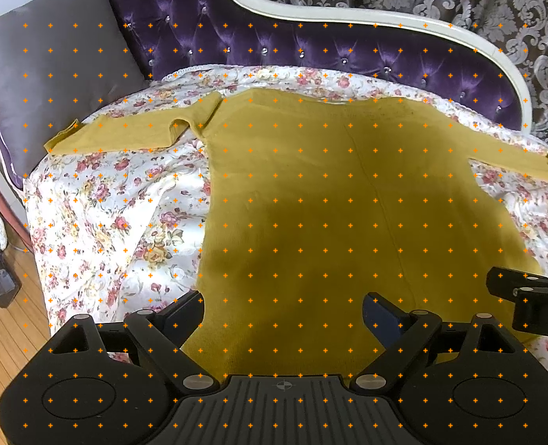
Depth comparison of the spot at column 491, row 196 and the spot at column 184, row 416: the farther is the spot at column 491, row 196.
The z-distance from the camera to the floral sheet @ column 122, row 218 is 33.9 centimeters.
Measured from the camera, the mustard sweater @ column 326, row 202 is 32.8 centimeters away.
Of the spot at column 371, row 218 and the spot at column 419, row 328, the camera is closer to the spot at column 419, row 328.
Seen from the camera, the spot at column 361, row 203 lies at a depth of 32.8 centimeters.
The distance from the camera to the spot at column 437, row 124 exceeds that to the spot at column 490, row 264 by 21.1 centimeters.
